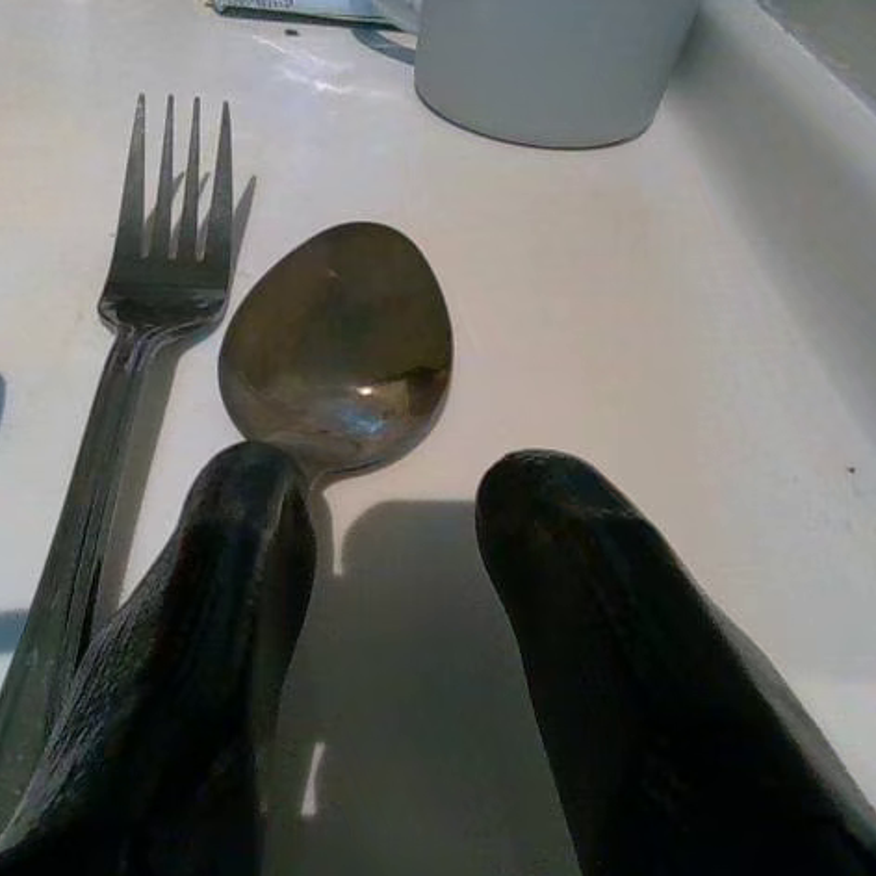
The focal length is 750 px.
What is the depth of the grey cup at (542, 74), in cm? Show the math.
True span ~ 7.2 cm
Edges: (414, 74), (670, 74)
Span in the image = 670 - 414 = 256 px
Depth = focal length * true span / span in the image = 750 * 7.2 / 256 = 21.1 cm
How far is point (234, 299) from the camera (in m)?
0.15
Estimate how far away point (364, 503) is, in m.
0.12
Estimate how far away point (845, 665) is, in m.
0.11
